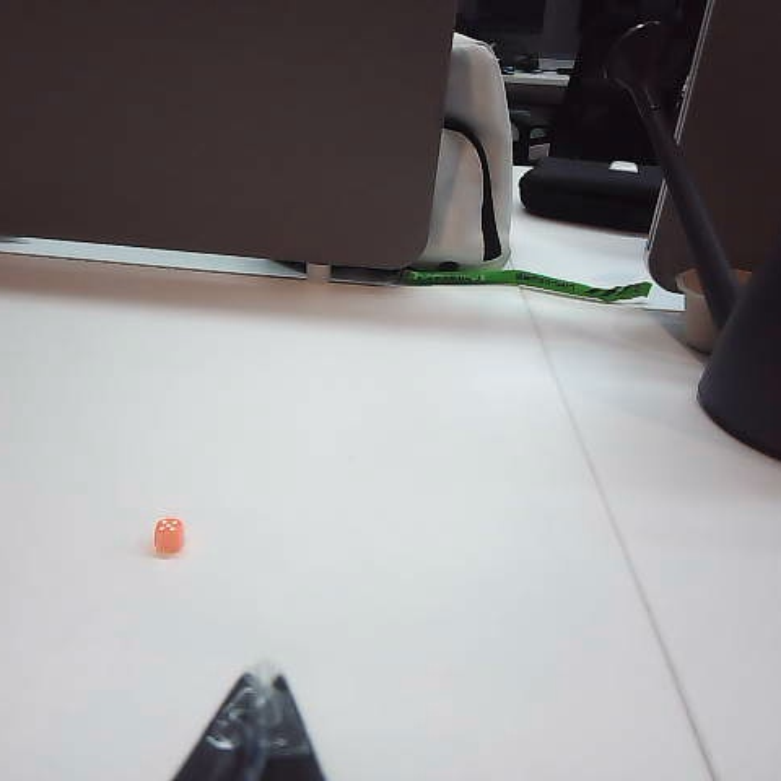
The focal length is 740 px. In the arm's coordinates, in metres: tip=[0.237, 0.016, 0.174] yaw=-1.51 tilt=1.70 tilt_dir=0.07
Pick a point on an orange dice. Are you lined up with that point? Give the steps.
Orange dice: at (171, 534)
Spot straight below the gripper: below the image
Error right in the image ≈ -0.065 m
Error up in the image ≈ 0.218 m
Image right, in the arm's axes = (cos(yaw), sin(yaw)) = (cos(-1.51), sin(-1.51)) = (0.061, -0.998)
Image up, in the arm's axes = (-sin(yaw), cos(yaw)) = (0.998, 0.061)
Move = error right × image right + error up × image up = -0.065 × (0.061, -0.998) + 0.218 × (0.998, 0.061) = (0.214, 0.078) m
Target = tip + move = (0.237, 0.016) + (0.214, 0.078) = (0.451, 0.094) m
Length of the move = √(0.214² + 0.078²) = 0.228 m
Lined up (within 0.02 m)? 0.228 ≥ 0.02, so no
